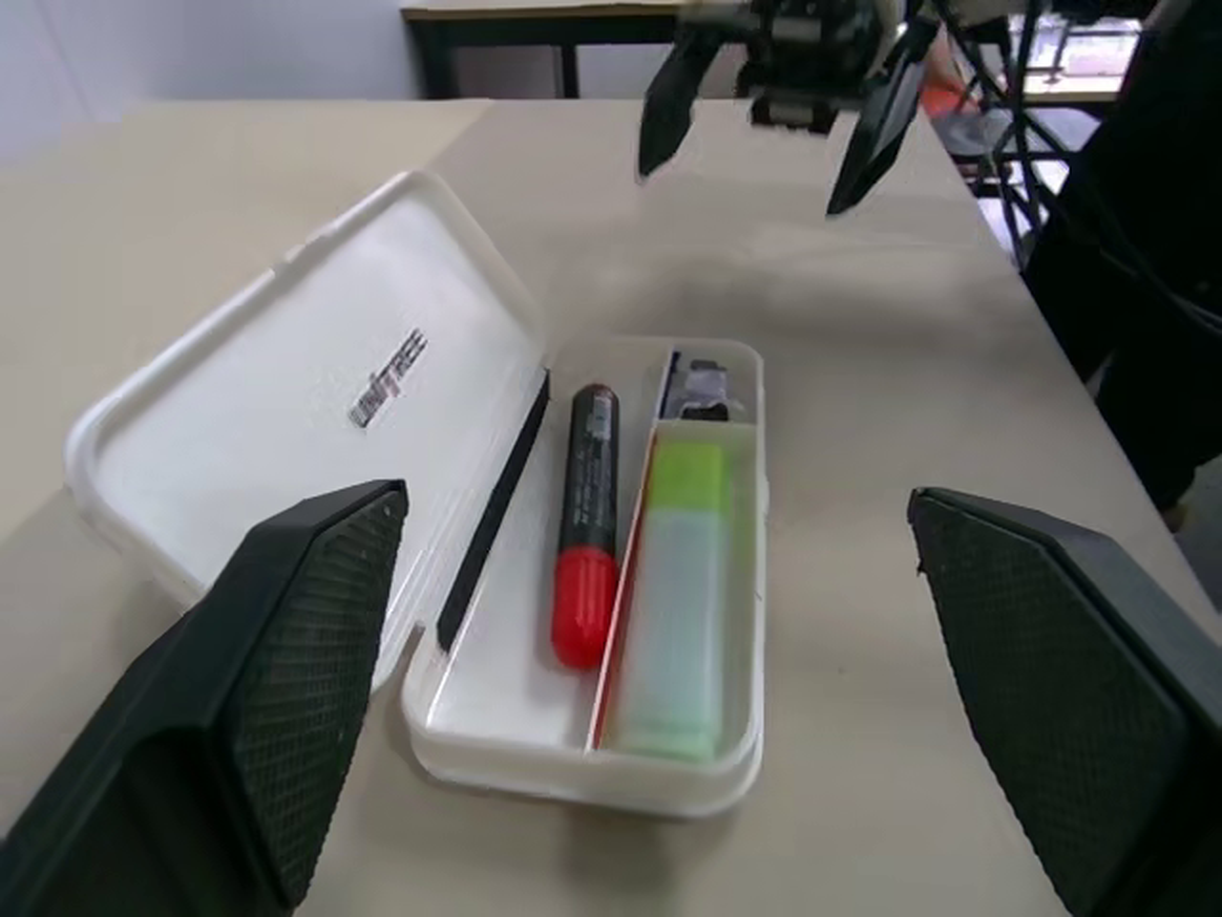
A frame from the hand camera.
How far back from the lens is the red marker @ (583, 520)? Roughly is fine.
Roughly 23 cm from the viewpoint.

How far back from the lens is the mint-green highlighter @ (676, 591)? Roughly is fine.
Roughly 21 cm from the viewpoint.

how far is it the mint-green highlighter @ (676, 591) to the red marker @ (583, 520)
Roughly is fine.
Around 4 cm.

